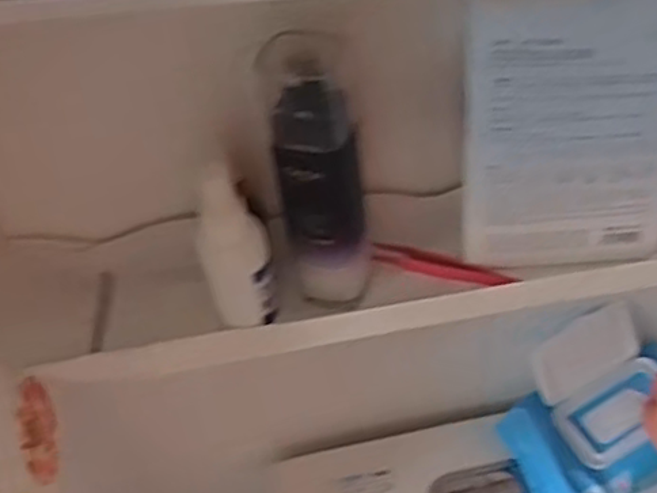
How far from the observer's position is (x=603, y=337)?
2.054 feet

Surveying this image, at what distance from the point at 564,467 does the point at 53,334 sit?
36.6 centimetres

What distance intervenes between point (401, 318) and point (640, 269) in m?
0.15

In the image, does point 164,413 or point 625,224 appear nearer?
point 625,224

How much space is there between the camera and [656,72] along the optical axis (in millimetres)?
409

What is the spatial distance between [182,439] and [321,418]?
0.13 meters

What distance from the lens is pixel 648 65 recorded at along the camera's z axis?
407 mm

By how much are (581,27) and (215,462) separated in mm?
561

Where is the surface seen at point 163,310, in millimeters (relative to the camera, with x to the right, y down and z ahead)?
(-95, 39, 501)

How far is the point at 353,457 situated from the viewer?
0.67 m

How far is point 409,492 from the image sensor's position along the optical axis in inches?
26.23

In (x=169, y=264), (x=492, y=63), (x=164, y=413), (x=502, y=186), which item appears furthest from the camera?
(x=164, y=413)

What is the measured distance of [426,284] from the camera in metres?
0.50

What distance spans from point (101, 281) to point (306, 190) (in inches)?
6.39

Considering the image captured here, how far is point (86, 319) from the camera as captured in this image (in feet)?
1.64

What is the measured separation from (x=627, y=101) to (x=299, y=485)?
15.80 inches

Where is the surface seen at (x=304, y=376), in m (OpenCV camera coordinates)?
(-0.022, 0.131, 0.817)

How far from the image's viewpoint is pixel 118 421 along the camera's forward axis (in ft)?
2.43

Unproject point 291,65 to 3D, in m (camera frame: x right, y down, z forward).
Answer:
(-0.016, -0.084, 0.392)

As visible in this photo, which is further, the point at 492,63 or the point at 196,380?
the point at 196,380

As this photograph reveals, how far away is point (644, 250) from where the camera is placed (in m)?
0.48

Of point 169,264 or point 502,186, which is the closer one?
point 502,186

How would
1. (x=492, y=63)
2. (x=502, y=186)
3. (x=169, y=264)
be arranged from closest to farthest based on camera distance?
(x=492, y=63) < (x=502, y=186) < (x=169, y=264)
